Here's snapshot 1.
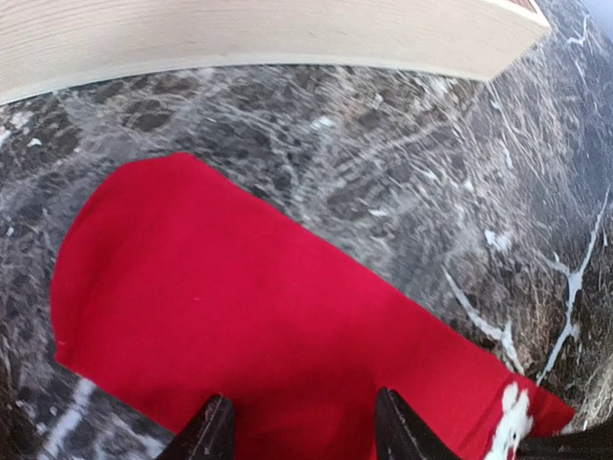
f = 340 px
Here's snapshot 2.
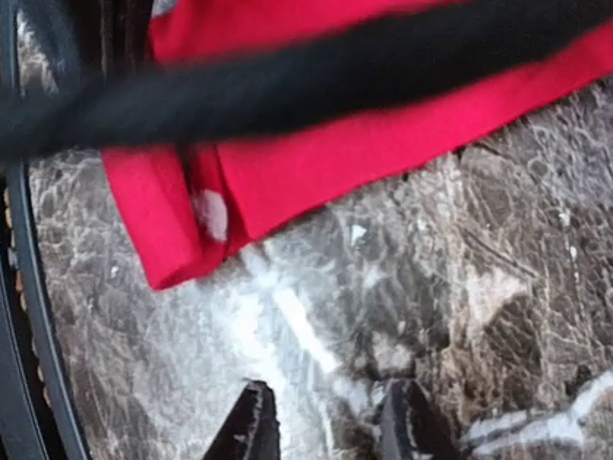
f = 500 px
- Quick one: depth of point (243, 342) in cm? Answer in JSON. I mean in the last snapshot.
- {"value_cm": 12.9}
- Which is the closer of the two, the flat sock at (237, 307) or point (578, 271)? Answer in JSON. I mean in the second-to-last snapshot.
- {"value": "flat sock at (237, 307)"}
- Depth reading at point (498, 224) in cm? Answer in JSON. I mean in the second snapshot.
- {"value_cm": 11.8}
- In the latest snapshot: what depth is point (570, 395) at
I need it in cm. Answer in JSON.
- {"value_cm": 10.9}
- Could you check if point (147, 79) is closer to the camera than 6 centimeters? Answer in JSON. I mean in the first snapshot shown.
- {"value": false}
